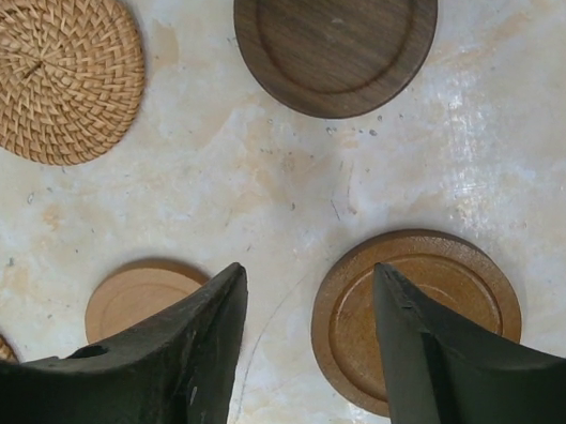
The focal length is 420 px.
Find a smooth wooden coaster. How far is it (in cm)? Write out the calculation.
Position in the image: (336, 28)
Opposite edges: (236, 36), (432, 36)
Size in pixels = 432 - 236 = 196 px
Physical size ~ 8.7 cm
Depth = focal length * physical size / size in pixels = 420 * 8.7 / 196 = 18.6 cm
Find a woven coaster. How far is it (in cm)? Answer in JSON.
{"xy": [62, 65], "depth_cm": 19.9}
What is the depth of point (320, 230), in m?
0.219
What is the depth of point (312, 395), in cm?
24.8
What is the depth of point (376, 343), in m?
0.228
